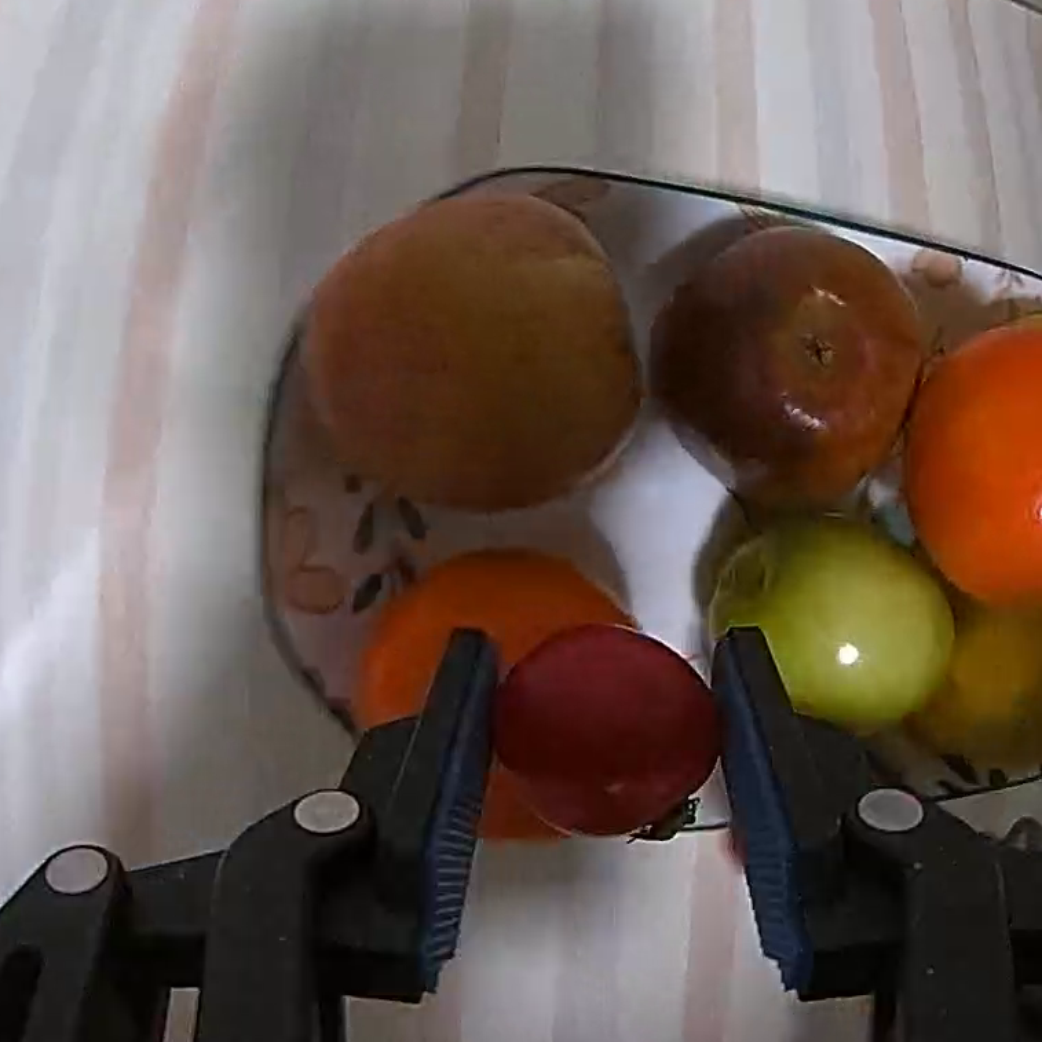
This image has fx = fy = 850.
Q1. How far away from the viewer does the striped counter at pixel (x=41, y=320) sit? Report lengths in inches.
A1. about 7.4 in

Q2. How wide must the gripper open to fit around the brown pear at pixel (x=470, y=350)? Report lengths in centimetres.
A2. about 6.5 cm

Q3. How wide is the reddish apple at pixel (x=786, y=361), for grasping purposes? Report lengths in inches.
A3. about 2.4 in

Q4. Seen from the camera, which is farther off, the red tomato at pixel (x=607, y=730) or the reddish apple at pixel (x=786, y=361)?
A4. the reddish apple

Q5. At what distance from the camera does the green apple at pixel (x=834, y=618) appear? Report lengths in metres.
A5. about 0.176 m

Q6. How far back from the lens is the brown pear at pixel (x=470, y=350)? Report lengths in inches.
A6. about 5.8 in

